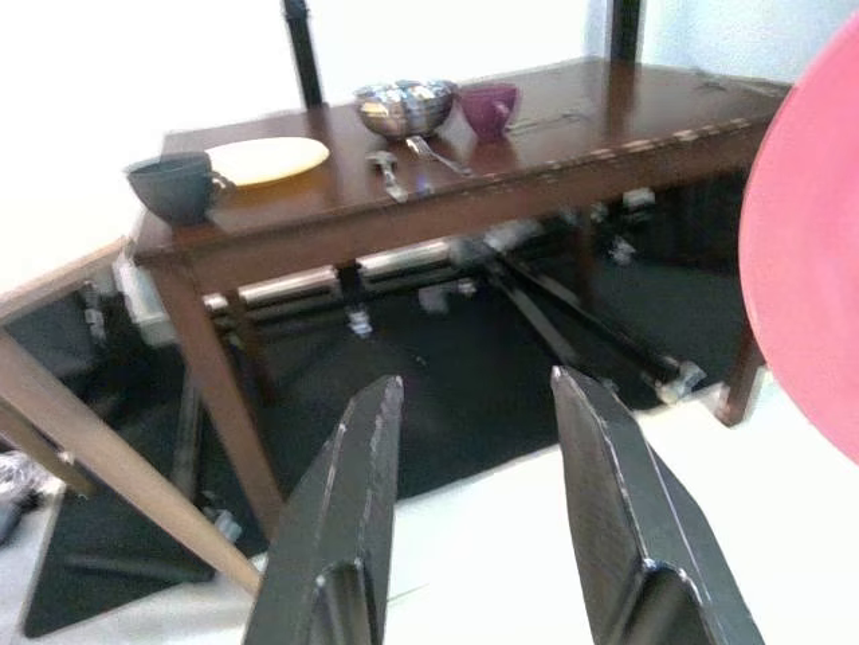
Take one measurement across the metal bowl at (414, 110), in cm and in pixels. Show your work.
Actual span ≈ 14.0 cm
Opposite edges: (357, 110), (450, 110)
Span in the image = 450 - 357 = 93 px
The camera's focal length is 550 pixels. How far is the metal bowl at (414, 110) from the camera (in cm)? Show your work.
Depth = focal length * actual span / span in the image = 550 * 14.0 / 93 = 82.8 cm
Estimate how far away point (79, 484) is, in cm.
111.5
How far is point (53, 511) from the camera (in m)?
1.085
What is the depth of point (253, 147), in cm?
85.0
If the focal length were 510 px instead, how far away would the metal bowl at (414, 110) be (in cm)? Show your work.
Depth = focal length * actual span / span in the image = 510 * 14.0 / 93 = 76.8 cm
